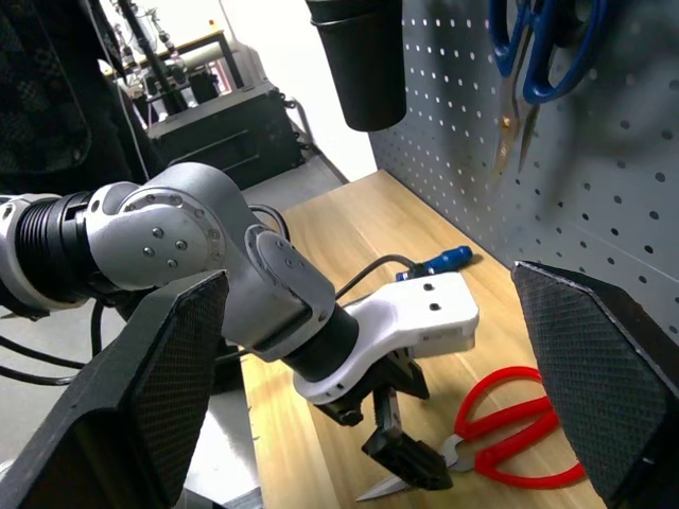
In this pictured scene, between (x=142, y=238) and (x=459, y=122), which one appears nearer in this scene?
(x=142, y=238)

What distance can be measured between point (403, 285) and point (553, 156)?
5.63 inches

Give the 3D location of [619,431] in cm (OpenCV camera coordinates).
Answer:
(4.6, 2.9, 6.7)

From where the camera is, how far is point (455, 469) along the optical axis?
29.5cm

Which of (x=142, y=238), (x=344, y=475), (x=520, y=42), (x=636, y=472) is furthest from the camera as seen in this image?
(x=344, y=475)

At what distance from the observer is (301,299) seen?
22.6cm

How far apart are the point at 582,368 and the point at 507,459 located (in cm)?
25.7

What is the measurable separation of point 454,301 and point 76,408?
0.214m

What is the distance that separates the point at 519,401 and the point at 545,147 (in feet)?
0.623

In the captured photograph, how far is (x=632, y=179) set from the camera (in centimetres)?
23.9

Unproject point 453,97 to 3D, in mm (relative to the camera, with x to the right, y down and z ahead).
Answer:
(108, -144, 383)

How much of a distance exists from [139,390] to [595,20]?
25.2 centimetres

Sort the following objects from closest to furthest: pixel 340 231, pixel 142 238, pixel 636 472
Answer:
pixel 636 472
pixel 142 238
pixel 340 231

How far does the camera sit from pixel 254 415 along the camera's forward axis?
1.274 feet

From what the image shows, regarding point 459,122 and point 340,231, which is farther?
point 340,231

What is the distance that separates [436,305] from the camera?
245 millimetres

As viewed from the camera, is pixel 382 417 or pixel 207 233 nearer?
pixel 207 233

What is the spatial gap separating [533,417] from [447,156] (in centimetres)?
27.7

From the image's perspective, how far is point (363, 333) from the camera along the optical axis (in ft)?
0.826

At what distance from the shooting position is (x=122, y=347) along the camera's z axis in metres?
0.066

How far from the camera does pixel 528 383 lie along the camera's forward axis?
327 mm

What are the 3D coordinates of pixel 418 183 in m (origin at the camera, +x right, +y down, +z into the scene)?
(0.117, -0.098, 0.589)

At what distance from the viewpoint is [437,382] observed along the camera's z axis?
1.163 feet
